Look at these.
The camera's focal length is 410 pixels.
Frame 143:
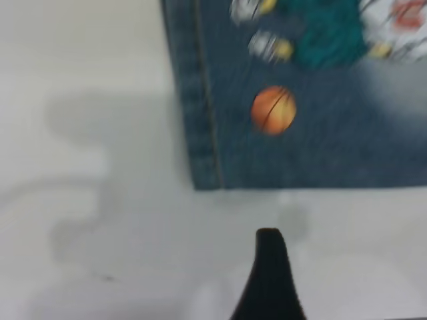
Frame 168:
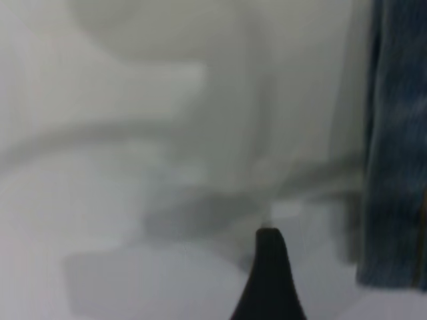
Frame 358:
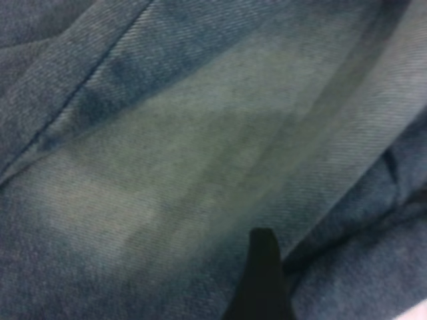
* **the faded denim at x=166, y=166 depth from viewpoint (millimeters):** 146
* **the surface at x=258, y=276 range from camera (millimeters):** 97
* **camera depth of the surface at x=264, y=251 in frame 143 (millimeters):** 111
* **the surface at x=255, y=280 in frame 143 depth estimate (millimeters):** 97
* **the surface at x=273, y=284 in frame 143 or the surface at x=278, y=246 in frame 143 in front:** surface at x=273, y=284 in frame 143
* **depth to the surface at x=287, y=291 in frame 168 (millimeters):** 92
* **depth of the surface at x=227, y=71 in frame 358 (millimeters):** 151
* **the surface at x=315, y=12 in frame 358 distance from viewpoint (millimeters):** 156
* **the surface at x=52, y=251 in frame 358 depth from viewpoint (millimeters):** 138
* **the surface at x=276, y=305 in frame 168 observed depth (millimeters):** 85
